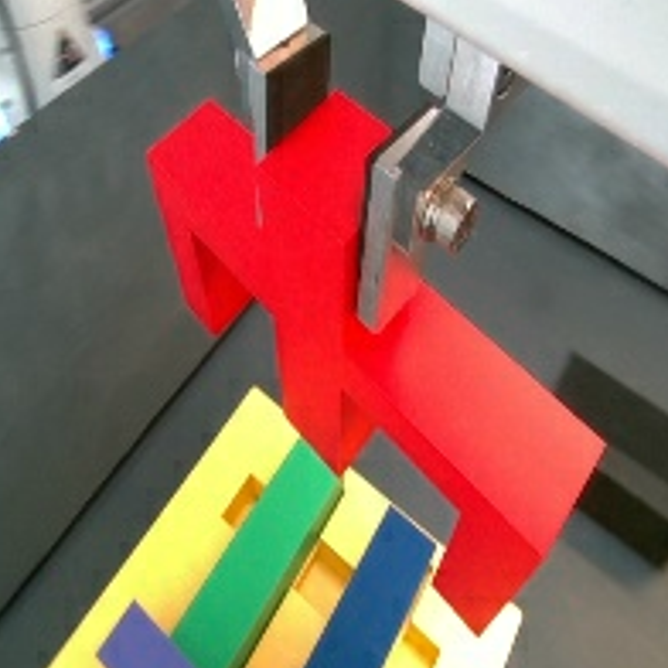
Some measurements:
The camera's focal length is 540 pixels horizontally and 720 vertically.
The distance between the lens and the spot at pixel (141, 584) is 35 cm.
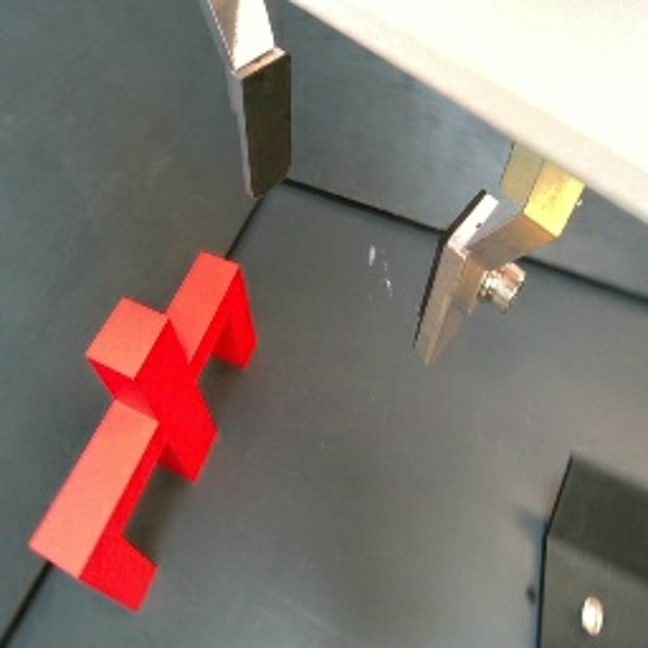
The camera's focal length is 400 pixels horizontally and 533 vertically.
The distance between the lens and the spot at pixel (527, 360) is 30 cm.
